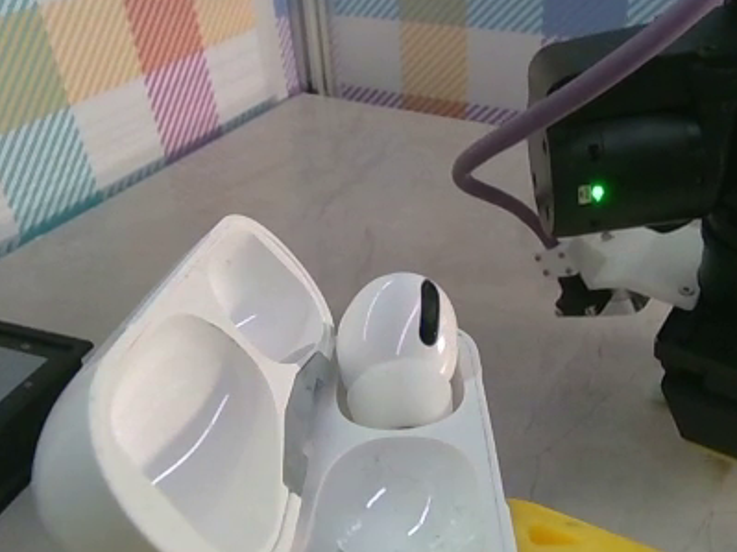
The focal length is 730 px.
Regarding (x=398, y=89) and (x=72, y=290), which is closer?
(x=72, y=290)

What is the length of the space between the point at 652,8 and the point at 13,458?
0.657 meters

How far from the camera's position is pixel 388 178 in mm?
666

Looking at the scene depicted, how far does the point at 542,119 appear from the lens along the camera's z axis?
226mm

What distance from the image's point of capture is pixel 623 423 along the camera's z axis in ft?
1.291

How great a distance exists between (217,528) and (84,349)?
392mm

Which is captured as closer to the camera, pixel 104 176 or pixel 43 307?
pixel 43 307

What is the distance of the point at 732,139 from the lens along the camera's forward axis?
249mm

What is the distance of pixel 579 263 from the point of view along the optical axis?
34.6cm

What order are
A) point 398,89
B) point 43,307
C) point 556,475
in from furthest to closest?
point 398,89, point 43,307, point 556,475

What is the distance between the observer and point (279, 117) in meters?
0.813

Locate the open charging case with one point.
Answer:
[185, 434]

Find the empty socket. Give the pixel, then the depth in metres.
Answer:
(398, 523), 0.059 metres

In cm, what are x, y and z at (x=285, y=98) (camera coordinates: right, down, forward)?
(-10.3, -22.1, 90.9)

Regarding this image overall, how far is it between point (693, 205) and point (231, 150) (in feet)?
1.858

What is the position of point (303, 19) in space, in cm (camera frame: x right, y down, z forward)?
(-7.8, -31.2, 88.0)

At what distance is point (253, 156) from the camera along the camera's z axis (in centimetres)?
72.8

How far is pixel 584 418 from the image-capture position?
39.9 cm

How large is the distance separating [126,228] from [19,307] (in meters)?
0.120
